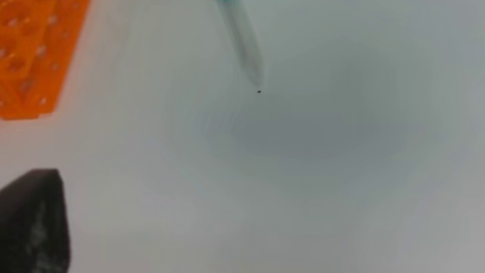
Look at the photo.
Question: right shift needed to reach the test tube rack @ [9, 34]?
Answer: nope

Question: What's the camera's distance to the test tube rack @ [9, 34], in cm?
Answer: approx. 46.7 cm

